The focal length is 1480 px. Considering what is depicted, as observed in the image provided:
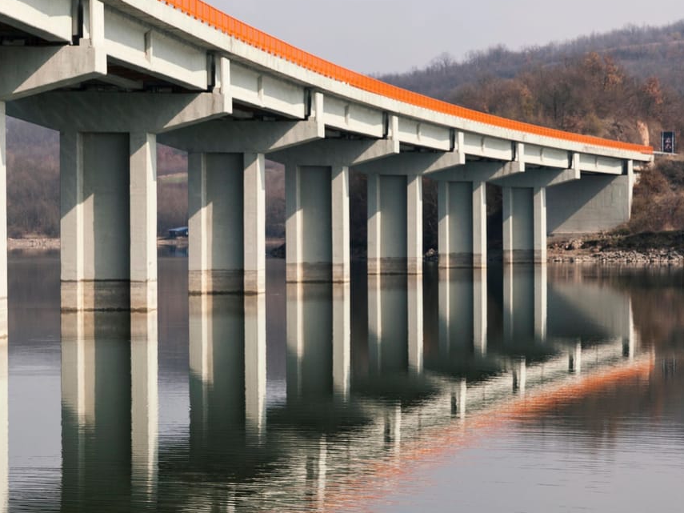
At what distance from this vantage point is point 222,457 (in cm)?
2165

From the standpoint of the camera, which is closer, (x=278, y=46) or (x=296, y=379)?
(x=296, y=379)

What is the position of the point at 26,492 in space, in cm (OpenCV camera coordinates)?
(-396, 296, 1846)

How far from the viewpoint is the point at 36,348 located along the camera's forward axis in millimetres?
39281

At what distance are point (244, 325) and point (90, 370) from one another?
16.0 meters

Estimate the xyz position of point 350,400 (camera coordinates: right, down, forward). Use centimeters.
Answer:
(17, 280, 2899)

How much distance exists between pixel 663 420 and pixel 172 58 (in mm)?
27302

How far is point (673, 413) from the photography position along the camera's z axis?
26395 mm

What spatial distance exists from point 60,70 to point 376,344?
38.3ft

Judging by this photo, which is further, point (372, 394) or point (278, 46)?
point (278, 46)

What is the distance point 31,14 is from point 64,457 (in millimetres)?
17652

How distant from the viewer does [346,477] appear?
19.9m

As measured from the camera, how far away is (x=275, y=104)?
61.1 meters

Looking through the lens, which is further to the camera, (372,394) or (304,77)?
(304,77)

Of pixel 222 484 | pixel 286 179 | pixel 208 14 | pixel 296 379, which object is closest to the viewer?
pixel 222 484

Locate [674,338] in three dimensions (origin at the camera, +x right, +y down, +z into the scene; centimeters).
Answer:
(940, 230, 4262)

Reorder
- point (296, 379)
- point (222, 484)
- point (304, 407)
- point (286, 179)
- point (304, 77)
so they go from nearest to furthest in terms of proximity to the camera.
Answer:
point (222, 484) → point (304, 407) → point (296, 379) → point (304, 77) → point (286, 179)

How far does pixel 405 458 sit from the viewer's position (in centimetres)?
2152

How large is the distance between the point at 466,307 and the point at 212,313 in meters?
10.8

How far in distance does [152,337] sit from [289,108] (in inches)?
844

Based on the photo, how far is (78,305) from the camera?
50922 mm

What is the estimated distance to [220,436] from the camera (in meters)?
23.8

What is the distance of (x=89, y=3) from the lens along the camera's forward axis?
132 ft
